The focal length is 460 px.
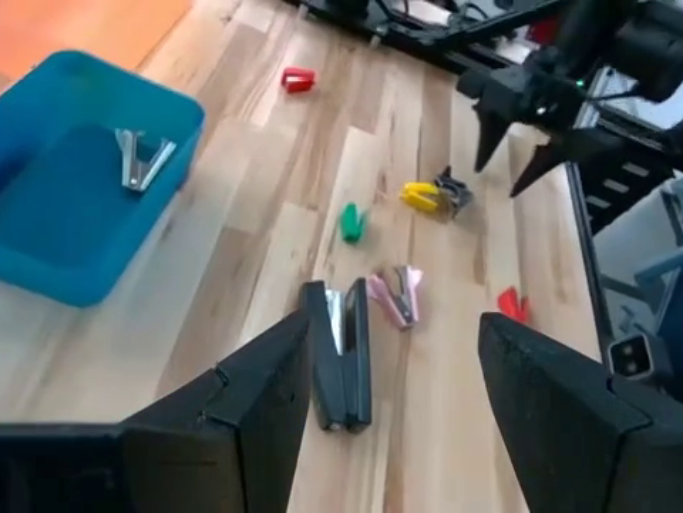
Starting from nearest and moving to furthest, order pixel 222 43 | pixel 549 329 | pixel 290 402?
pixel 290 402, pixel 549 329, pixel 222 43

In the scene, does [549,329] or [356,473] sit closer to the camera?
[356,473]

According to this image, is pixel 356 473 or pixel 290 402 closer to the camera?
pixel 290 402

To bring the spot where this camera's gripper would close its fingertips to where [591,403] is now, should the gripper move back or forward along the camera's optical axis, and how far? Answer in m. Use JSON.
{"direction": "back", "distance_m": 0.046}

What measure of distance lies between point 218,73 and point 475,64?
0.393 meters

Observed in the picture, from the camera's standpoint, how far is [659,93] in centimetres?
39.5

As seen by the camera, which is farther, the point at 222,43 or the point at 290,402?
the point at 222,43

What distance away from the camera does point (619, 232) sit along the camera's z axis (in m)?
2.136

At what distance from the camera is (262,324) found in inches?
14.86

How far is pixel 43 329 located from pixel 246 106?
30.3 cm

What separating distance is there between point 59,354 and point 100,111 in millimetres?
222

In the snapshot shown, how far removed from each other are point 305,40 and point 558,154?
0.360 metres

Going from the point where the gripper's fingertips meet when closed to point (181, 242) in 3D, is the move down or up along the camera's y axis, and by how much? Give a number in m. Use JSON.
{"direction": "up", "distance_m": 0.031}

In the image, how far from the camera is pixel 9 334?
31.7 centimetres

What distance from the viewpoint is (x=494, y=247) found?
0.515m

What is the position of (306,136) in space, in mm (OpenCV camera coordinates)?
(-38, -134, 516)

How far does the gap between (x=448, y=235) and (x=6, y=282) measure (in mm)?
395

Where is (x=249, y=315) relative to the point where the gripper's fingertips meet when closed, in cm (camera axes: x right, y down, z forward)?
(-8.8, 2.8, 26.9)

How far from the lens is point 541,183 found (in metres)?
0.612

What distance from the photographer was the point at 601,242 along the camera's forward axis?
204.0cm

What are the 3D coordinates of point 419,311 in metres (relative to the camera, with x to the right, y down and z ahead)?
(0.074, 0.052, 0.433)

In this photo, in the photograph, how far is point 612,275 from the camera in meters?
1.942

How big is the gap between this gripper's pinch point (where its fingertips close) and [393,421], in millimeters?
282

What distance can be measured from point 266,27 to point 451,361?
0.477 m

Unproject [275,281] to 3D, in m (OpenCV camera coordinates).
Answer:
(-0.057, 0.022, 0.403)

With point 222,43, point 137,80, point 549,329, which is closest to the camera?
point 137,80

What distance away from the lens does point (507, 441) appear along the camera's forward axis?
0.297 ft
